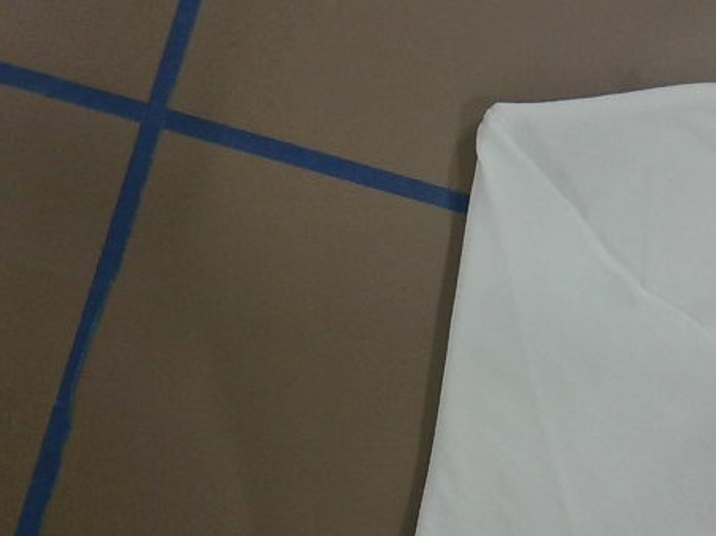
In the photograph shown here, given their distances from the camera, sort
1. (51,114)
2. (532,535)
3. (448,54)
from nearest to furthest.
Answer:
(532,535) < (51,114) < (448,54)

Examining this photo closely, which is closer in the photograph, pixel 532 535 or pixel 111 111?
pixel 532 535

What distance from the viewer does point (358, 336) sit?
340 millimetres

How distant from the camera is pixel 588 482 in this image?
0.331 meters

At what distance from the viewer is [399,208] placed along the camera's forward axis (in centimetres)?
35.3

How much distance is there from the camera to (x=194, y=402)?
0.329m

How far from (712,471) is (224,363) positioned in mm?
233

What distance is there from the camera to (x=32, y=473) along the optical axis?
1.043ft

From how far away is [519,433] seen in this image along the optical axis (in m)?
0.333

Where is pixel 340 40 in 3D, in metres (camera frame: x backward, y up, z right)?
(-0.366, 0.111, -0.008)

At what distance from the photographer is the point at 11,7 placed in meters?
0.355

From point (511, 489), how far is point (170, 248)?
189mm

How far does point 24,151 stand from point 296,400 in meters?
0.165

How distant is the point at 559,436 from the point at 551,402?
16 mm

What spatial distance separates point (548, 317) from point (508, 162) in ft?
0.254

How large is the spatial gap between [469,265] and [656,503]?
0.463ft

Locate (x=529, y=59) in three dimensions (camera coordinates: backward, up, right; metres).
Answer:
(-0.373, 0.105, 0.086)

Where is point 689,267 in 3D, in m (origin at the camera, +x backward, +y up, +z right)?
(-0.357, 0.001, 0.164)

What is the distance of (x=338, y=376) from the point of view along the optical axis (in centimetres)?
33.6

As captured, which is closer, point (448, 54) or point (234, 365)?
point (234, 365)

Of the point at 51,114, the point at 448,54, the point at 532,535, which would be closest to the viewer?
the point at 532,535

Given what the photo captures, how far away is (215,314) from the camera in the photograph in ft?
1.105

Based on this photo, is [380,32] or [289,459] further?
[380,32]
